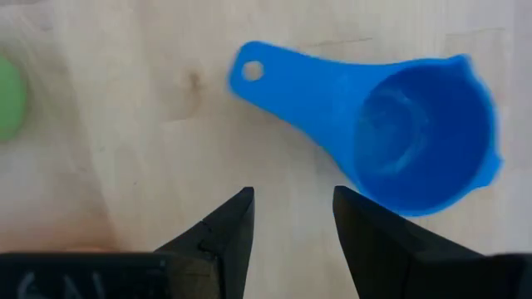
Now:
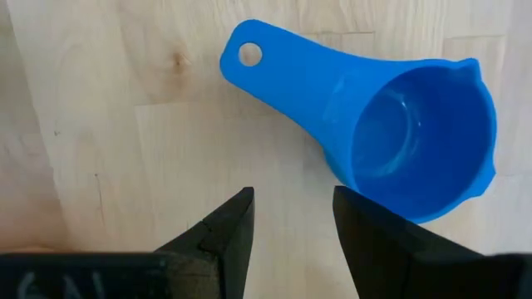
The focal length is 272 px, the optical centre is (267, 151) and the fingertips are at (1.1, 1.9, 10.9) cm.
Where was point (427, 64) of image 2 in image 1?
[416, 63]
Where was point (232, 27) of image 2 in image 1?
[238, 49]
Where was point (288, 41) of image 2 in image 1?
[285, 56]
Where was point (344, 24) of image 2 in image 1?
[343, 34]
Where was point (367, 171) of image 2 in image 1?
[373, 169]
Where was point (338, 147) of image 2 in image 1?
[339, 149]
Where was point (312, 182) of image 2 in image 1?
[324, 182]
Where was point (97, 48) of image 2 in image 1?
[131, 76]
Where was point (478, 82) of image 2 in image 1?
[469, 77]
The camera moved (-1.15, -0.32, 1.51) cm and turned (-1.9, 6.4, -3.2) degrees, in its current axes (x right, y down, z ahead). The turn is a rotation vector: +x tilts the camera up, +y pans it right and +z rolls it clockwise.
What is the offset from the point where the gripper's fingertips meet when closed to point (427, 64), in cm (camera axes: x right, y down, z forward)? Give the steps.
Match in image 1: (416, 63)
Lens distortion: small
Without the rotation = (416, 63) rotated by (1.9, -6.4, 3.2) degrees = (385, 65)
Parallax in x = 385 - 427 = -42 px
Pixels from centre = 385 - 267 = 118 px
Depth = (focal length * move right - pixels from centre * move ahead) / parallax = (272 * (-1.15) - 118 * 1.51) / (-42) = (-312.8 - 178.18) / (-42) = -490.98 / (-42) = 11.7 cm
Right of the camera = (x - centre x) * depth / focal length = (427 - 267) * 11.7 / 272 = 6.9 cm
Down from the camera = (y - centre y) * depth / focal length = (64 - 151) * 11.7 / 272 = -3.7 cm
From the fingertips = (right, down, depth) - fingertips = (6.9, -3.7, 11.7) - (1.1, 1.9, 10.9) = (5.8, -5.6, 0.8) cm
Between the fingers? no
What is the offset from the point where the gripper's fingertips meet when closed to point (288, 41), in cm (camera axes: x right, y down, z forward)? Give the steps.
Match in image 1: (285, 56)
Lens distortion: small
Without the rotation = (285, 56) rotated by (1.9, -6.4, 3.2) degrees = (260, 46)
Parallax in x = 260 - 288 = -28 px
Pixels from centre = 260 - 267 = -7 px
Depth = (focal length * move right - pixels from centre * move ahead) / parallax = (272 * (-1.15) - (-7) * 1.51) / (-28) = (-312.8 - (-10.57)) / (-28) = -302.23 / (-28) = 10.8 cm
Right of the camera = (x - centre x) * depth / focal length = (288 - 267) * 10.8 / 272 = 0.8 cm
Down from the camera = (y - centre y) * depth / focal length = (41 - 151) * 10.8 / 272 = -4.4 cm
From the fingertips = (right, down, depth) - fingertips = (0.8, -4.4, 10.8) - (1.1, 1.9, 10.9) = (-0.3, -6.3, -0.1) cm
Between the fingers? no
